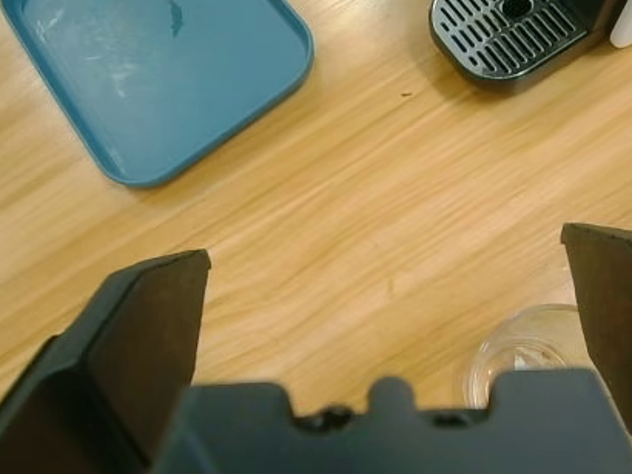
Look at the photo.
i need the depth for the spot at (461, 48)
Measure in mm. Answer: 287mm
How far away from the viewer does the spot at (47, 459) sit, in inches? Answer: 2.8in
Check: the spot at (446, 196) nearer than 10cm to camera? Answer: no
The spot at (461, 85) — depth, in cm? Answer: 30.8cm
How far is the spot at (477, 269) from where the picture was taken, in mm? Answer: 268mm
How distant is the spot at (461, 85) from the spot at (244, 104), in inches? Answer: 5.9in
